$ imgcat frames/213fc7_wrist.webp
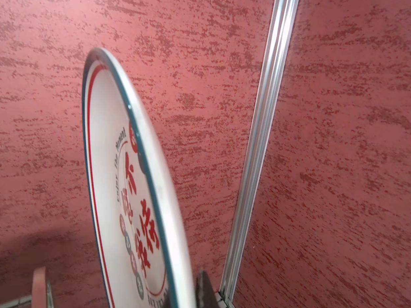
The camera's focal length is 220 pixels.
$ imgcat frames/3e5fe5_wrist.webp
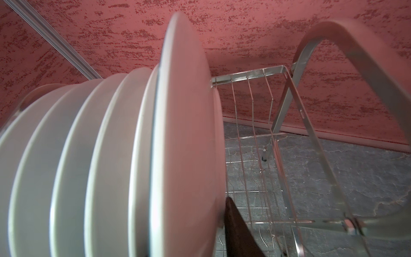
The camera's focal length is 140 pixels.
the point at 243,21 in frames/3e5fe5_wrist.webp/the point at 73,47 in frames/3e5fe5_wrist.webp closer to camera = The point at 243,21 in frames/3e5fe5_wrist.webp
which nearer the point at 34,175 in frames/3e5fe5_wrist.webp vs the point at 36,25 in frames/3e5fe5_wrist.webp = The point at 34,175 in frames/3e5fe5_wrist.webp
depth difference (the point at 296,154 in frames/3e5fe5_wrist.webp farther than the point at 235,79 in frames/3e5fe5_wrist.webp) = 23.5 centimetres
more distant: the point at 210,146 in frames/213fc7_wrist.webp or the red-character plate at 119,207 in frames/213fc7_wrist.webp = The point at 210,146 in frames/213fc7_wrist.webp
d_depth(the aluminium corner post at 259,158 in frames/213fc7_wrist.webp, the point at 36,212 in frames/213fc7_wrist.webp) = 23.1 centimetres
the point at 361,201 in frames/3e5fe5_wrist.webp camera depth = 36.5 centimetres
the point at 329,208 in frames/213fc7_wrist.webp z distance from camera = 45.3 centimetres
